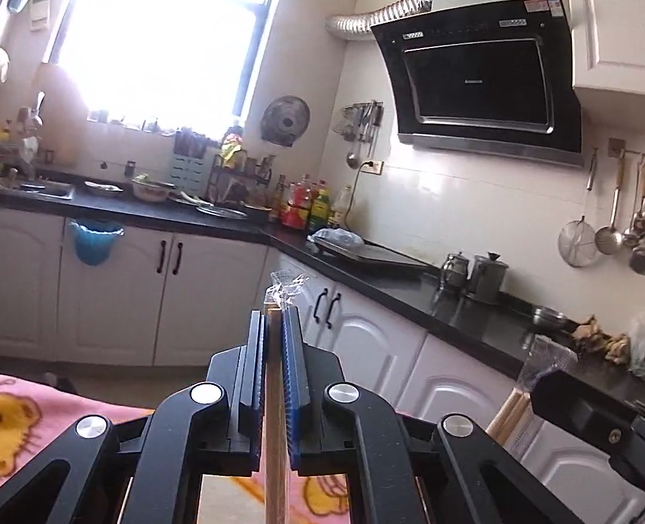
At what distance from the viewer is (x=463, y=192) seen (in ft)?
4.810

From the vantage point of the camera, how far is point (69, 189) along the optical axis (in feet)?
3.914

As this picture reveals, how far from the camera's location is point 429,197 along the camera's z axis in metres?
1.607

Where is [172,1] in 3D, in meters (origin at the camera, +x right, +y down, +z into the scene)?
(-0.762, -1.412, 1.489)

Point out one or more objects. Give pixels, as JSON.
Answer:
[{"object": "clear wrapper", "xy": [274, 483]}]

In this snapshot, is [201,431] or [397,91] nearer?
[201,431]

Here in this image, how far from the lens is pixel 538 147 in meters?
1.119

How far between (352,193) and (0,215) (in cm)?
164.2

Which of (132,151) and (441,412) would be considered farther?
(132,151)

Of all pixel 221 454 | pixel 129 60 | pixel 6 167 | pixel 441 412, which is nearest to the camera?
pixel 221 454

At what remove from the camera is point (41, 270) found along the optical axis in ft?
3.247

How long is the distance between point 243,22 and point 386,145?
3.620 ft

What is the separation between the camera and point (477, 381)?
2.579 ft

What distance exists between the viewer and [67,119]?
4.228 feet

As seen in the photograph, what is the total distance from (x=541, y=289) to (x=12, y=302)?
1.897 m

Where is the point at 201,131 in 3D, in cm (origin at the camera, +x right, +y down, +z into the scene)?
(-63.1, -69.6, 177.8)

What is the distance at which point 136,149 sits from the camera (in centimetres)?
156.7

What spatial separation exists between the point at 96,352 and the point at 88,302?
0.227 m
